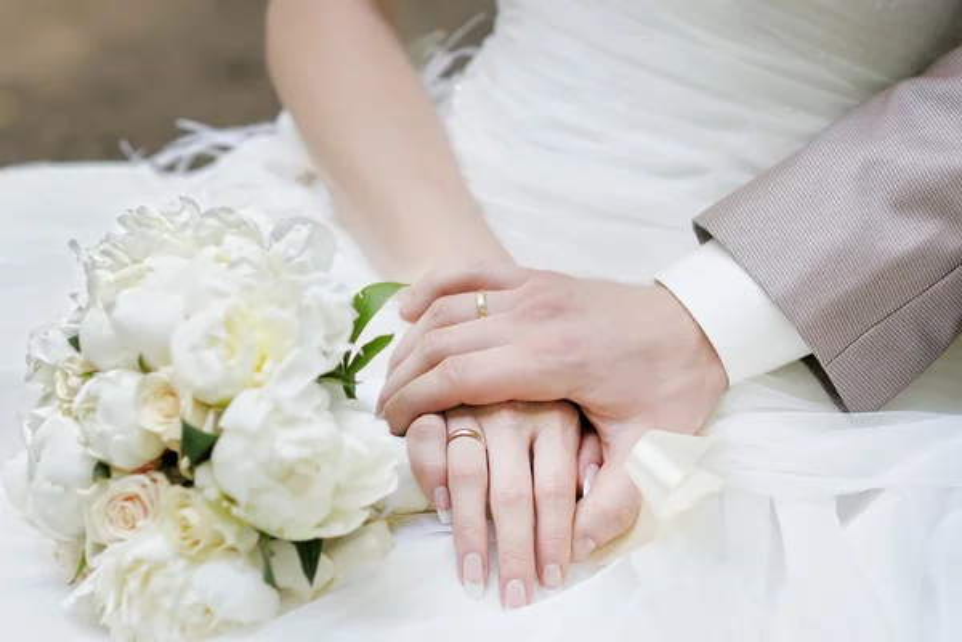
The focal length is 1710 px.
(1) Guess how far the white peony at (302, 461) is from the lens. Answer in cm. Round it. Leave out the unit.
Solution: 84
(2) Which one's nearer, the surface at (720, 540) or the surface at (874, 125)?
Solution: surface at (720, 540)
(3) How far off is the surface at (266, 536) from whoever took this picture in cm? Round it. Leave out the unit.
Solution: 87
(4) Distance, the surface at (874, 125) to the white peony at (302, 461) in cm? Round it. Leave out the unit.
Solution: 46
